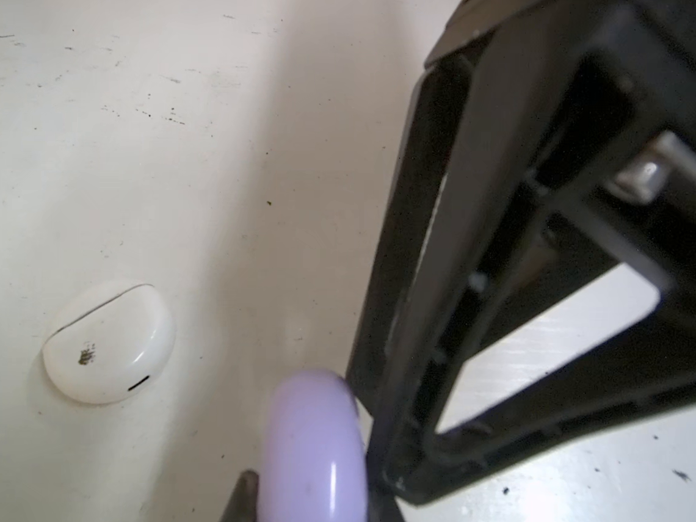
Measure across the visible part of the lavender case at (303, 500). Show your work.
Actual size ≈ 2.0 cm
Edges: (257, 500), (367, 500)
Apparent size = 367 - 257 = 110 px
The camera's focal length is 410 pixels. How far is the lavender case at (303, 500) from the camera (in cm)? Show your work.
Distance = focal length × actual size / apparent size = 410 × 2.0 / 110 = 7.5 cm
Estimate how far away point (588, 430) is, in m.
0.072
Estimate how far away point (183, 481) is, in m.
0.146
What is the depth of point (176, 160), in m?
0.258
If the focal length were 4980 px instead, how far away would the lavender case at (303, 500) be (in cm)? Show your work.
Distance = focal length × actual size / apparent size = 4980 × 2.0 / 110 = 90.5 cm
